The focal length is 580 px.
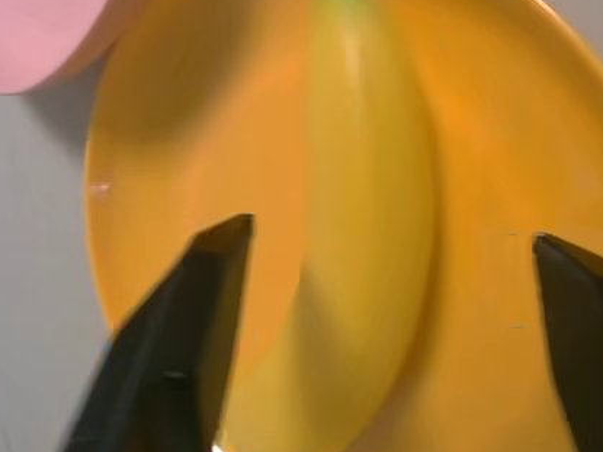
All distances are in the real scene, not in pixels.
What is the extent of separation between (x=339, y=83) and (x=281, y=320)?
87 mm

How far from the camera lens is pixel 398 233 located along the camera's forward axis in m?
0.148

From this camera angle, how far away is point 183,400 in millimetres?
83

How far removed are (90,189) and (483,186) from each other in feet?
0.496

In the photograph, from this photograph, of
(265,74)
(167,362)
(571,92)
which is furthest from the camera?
(265,74)

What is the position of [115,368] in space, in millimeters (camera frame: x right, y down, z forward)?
(-26, 20, 83)

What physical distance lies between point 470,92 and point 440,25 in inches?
0.74

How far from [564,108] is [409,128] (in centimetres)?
3.8

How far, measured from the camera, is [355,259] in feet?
0.493

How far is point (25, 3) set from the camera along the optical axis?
0.240m

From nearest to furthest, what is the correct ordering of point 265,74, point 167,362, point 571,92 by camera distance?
point 167,362 → point 571,92 → point 265,74

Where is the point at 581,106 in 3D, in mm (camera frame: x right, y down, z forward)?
(65, -28, 128)

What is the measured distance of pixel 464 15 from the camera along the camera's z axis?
0.140m

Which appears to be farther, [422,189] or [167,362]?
[422,189]

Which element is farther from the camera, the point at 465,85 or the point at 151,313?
the point at 465,85

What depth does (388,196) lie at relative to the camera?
0.146 metres

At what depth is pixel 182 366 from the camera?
3.24 inches

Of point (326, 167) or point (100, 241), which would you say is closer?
point (326, 167)

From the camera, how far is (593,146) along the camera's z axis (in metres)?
0.128

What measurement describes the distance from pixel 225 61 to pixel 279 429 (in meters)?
0.119

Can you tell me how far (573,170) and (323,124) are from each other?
0.063 meters

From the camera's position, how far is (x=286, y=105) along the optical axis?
0.181 metres

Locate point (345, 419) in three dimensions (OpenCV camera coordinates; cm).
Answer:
(1.3, 5.6, 16.6)
